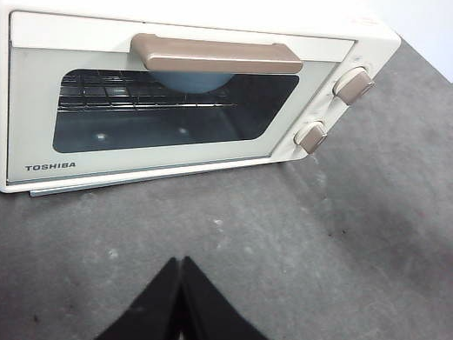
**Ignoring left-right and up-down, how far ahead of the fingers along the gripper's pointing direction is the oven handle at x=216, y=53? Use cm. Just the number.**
18.0

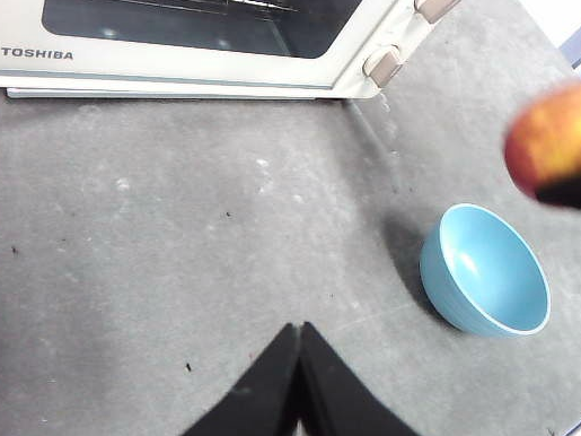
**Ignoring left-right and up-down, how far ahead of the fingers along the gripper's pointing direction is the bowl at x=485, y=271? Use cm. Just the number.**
33.4

